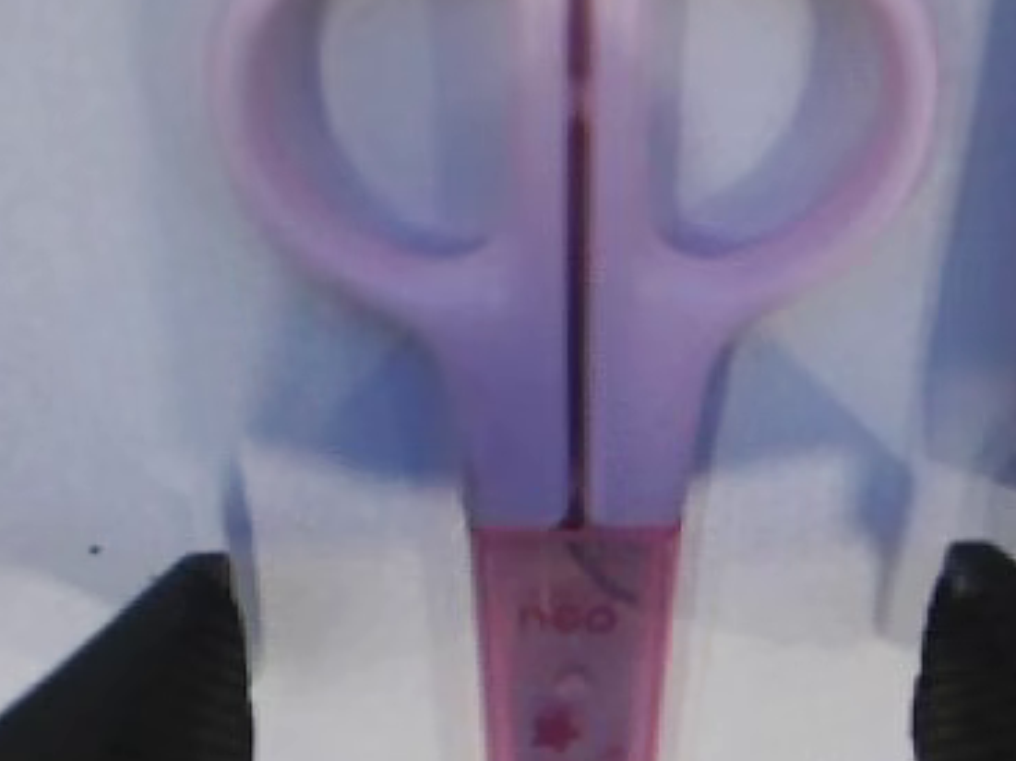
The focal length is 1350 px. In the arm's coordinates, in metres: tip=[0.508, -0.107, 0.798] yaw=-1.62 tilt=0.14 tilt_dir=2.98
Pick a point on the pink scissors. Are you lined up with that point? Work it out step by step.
Pink scissors: at (577, 410)
Where the gripper would land: (577, 587)
Gap right in the image ≈ 0.000 m
Gap up in the image ≈ 0.019 m
Image right, in the arm's axes = (cos(yaw), sin(yaw)) = (cos(-1.62), sin(-1.62)) = (-0.049, -0.999)
Image up, in the arm's axes = (-sin(yaw), cos(yaw)) = (0.999, -0.049)
Move = gap right * image right + gap up * image up = 0.000 * (-0.049, -0.999) + 0.019 * (0.999, -0.049) = (0.019, -0.001) m
Goal = tip + move = (0.508, -0.107) + (0.019, -0.001) = (0.527, -0.108) m
Distance to move = sqrt(0.019^2 + (-0.001)^2) = 0.019 m
Lined up (within 0.02 m)? 0.019 < 0.02, so yes
